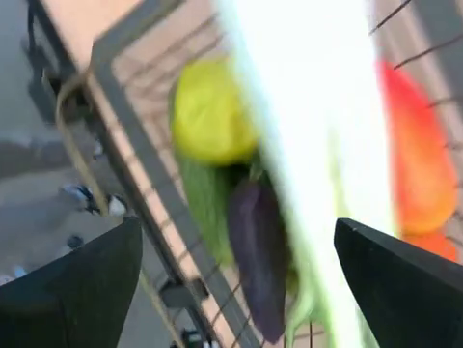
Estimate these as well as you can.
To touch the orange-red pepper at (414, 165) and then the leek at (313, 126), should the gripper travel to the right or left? left
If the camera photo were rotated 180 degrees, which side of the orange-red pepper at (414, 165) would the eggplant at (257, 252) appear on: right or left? right
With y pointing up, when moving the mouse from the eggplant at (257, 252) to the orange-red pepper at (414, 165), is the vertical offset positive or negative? positive
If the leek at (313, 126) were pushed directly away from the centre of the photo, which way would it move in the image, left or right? right
